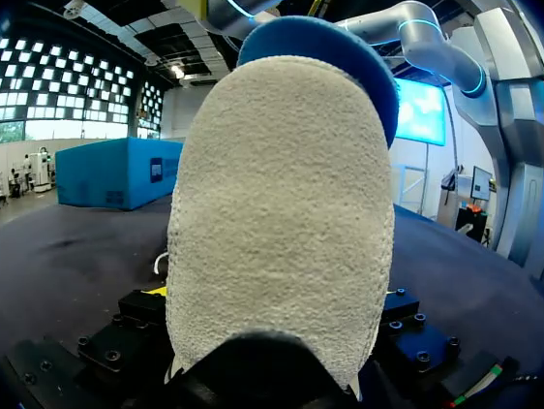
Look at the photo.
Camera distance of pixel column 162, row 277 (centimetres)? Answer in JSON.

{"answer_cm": 15.2}

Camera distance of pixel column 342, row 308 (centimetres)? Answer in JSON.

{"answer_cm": 4.2}

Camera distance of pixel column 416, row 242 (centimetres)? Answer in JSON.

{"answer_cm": 24.8}

